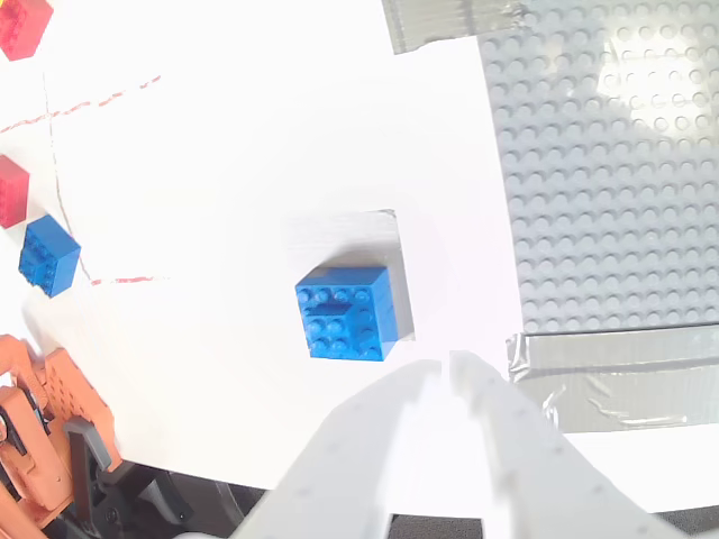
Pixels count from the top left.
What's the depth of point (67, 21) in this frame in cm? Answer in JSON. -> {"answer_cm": 25.4}
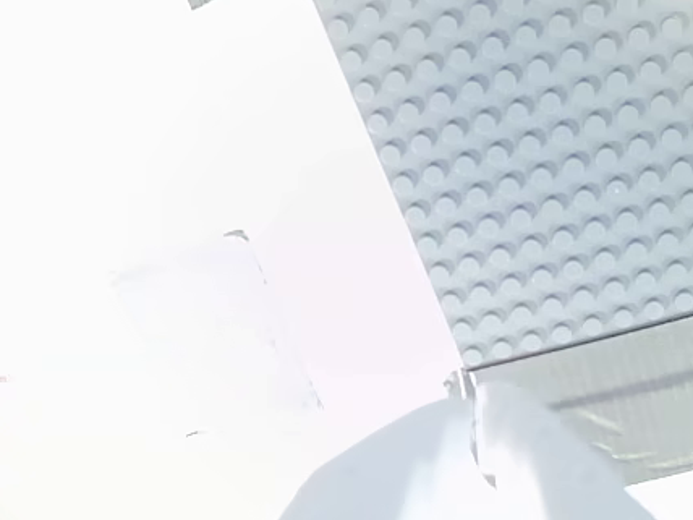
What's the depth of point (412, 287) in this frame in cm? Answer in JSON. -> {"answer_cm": 22.8}
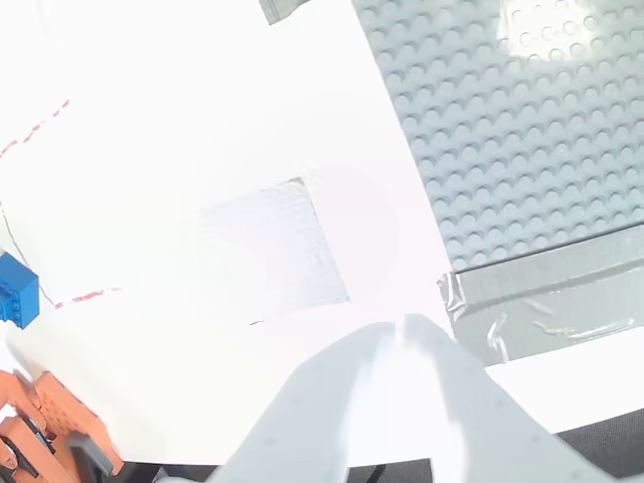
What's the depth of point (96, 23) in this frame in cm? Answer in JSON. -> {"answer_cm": 20.0}
